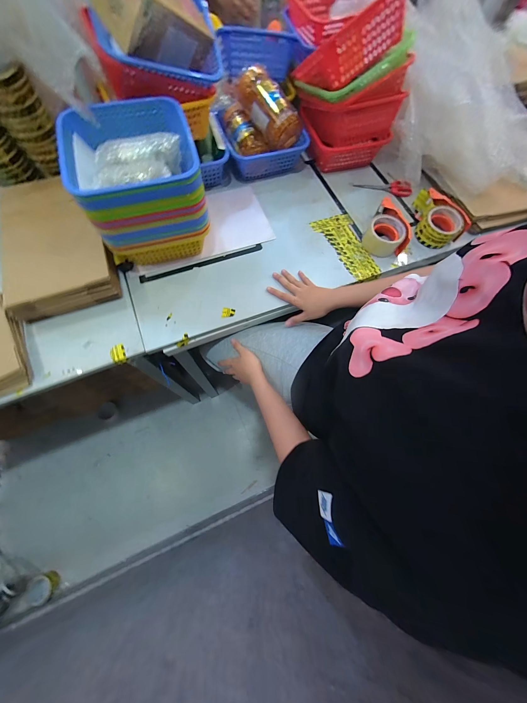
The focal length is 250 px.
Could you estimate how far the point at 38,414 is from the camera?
110.0cm

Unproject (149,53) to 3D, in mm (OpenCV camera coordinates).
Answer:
(-208, -545, 460)

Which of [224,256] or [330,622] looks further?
[224,256]

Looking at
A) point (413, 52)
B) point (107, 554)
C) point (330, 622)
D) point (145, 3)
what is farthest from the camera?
point (107, 554)

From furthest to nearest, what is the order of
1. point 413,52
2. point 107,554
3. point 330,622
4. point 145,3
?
1. point 107,554
2. point 413,52
3. point 145,3
4. point 330,622

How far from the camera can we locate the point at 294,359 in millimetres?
538

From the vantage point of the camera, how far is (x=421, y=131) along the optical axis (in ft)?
1.94

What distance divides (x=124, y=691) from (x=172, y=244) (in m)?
0.73

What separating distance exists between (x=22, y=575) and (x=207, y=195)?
1.55 metres

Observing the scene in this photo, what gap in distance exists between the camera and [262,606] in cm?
38.0

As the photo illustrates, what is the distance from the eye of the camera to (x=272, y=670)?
0.27 meters

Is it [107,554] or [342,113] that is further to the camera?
[107,554]

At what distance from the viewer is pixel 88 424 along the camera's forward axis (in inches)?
46.12

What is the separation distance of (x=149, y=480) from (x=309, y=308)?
1103 millimetres

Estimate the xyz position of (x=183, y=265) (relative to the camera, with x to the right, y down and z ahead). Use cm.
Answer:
(-19.6, -21.1, 61.8)

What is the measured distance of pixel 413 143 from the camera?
2.017 ft

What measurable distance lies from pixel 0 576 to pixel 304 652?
4.541 ft

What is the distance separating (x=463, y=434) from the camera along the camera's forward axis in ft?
1.01

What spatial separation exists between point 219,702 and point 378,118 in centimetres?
109.6

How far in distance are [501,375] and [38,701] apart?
2.833 ft

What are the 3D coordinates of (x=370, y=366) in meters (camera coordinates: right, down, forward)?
(0.104, 0.014, 0.244)

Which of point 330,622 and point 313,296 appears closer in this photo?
point 330,622

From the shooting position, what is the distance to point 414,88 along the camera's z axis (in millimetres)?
591
